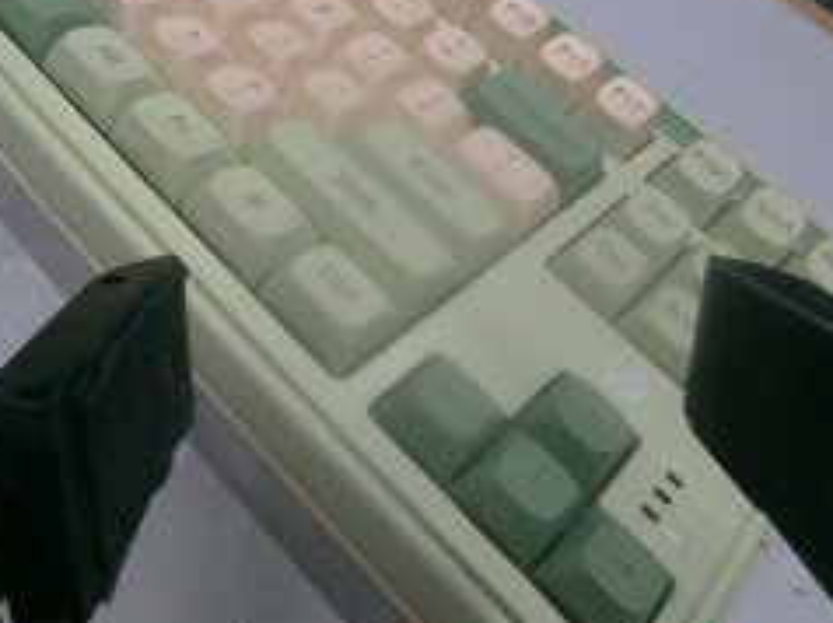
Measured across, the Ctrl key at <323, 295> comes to 2.2 centimetres.
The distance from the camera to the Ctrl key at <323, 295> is 13.8 centimetres.
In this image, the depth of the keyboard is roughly 16.6 centimetres.
